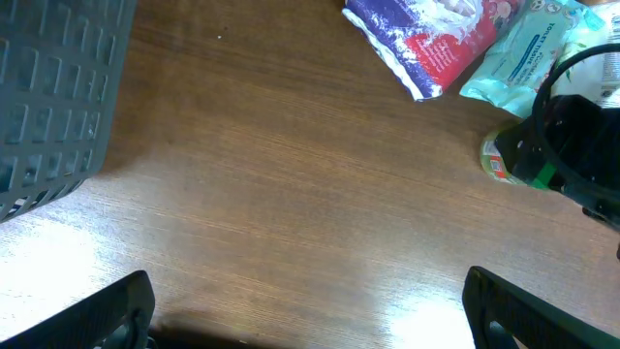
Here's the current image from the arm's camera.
Q: In the image from the wrist camera, what shift lines the gripper up on the dark grey slatted basket at pixel column 48, row 97?
A: left by 19.4 centimeters / up by 2.2 centimeters
Q: How much does the wrist need to advance for the fingertips to be even with the dark grey slatted basket at pixel column 48, row 97?
A: approximately 16.2 centimeters
